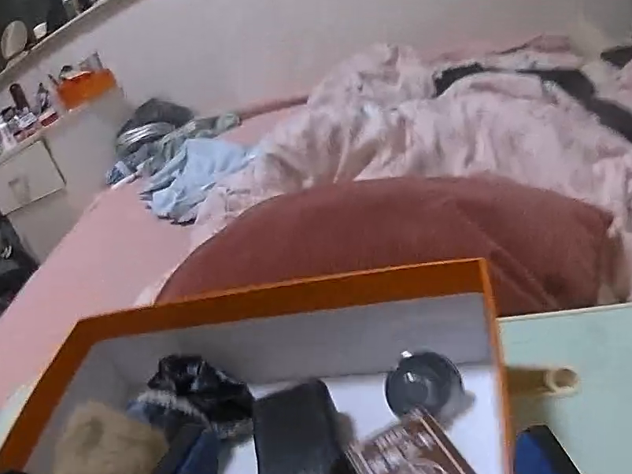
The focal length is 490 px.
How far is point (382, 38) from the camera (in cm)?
117.9
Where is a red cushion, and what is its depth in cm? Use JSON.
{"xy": [405, 228], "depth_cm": 30.5}
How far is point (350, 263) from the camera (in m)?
0.301
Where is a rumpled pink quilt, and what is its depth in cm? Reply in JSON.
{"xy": [523, 126], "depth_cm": 51.9}
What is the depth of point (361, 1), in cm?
112.0
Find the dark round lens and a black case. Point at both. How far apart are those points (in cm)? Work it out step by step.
Dark round lens: pixel (425, 382), depth: about 21.6 cm
Black case: pixel (299, 441), depth: about 20.0 cm
Difference across the image: about 6.0 cm
Depth difference = 21.6 - 20.0 = 1.6 cm
Total distance = sqrt(difference across the image^2 + depth difference^2) = sqrt(6.0^2 + 1.6^2) = 6.2 cm
